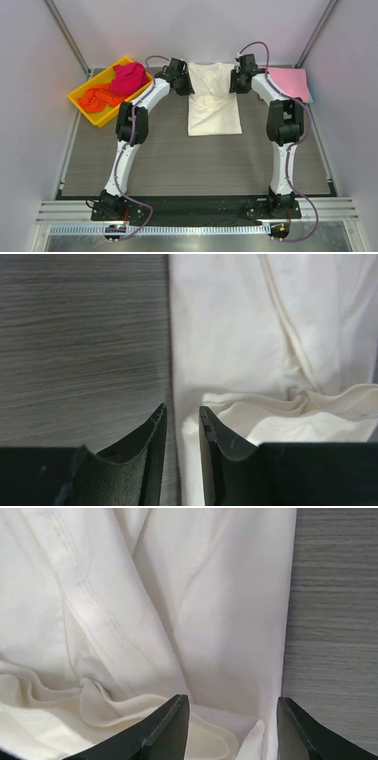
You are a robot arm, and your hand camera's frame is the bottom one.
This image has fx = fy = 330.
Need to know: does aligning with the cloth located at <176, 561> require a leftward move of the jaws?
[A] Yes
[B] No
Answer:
[A]
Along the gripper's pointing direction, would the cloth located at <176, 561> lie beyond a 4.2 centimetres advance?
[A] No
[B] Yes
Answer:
[B]
